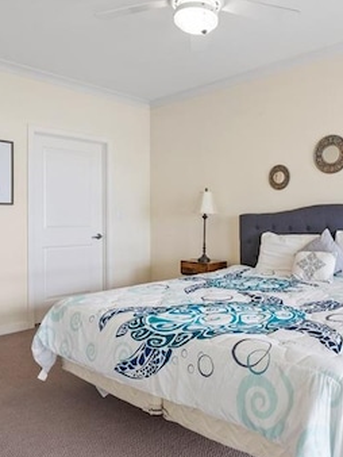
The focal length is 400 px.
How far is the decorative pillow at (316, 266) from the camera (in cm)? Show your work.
Opposite edges: (292, 267), (335, 267)
Physical span ≈ 33.2 cm
Span in the image = 335 − 292 = 43 px
Depth = focal length × physical span / span in the image = 400 × 33.2 / 43 = 308.8 cm
